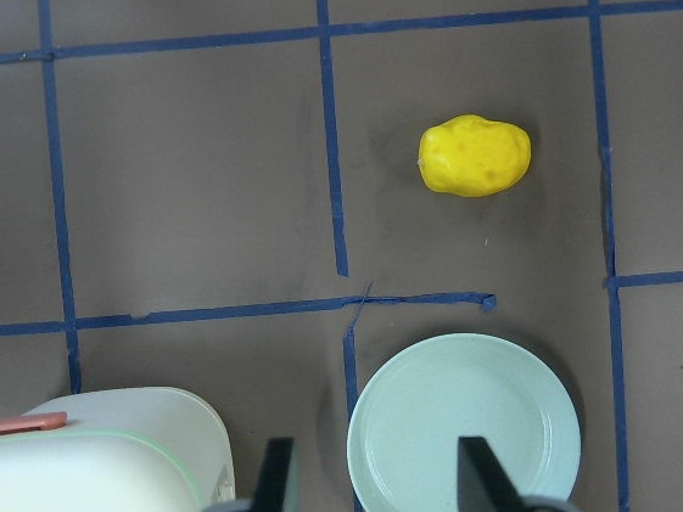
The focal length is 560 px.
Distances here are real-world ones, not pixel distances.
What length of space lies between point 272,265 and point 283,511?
0.380 m

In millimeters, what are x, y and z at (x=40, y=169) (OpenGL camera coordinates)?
(-264, 76, -492)

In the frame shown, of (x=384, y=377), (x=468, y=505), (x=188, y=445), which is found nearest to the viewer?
(x=468, y=505)

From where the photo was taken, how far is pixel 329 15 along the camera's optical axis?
490 millimetres

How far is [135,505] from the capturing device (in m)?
0.322

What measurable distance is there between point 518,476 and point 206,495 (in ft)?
0.915

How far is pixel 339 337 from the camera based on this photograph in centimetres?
49.9

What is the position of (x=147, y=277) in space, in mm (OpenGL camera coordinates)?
(-171, -19, -496)

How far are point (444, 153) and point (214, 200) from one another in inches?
7.93

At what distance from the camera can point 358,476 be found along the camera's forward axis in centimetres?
48.2

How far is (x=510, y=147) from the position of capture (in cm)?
44.4

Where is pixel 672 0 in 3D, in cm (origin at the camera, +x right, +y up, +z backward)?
(28.9, 22.4, -49.2)

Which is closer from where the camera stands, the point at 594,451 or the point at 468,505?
the point at 468,505

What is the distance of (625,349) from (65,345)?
1.635ft

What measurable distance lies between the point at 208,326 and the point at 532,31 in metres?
0.384

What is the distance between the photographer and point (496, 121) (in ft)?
1.620

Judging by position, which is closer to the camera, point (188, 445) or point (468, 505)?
point (468, 505)

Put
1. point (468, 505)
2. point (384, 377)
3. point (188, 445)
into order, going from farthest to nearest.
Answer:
point (384, 377) > point (188, 445) > point (468, 505)

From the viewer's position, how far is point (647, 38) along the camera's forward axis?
49.2 cm

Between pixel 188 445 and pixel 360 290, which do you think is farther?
pixel 360 290

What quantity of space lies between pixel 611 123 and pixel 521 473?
12.55 inches

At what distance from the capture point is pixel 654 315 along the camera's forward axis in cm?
50.0

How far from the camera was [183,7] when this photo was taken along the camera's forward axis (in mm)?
488
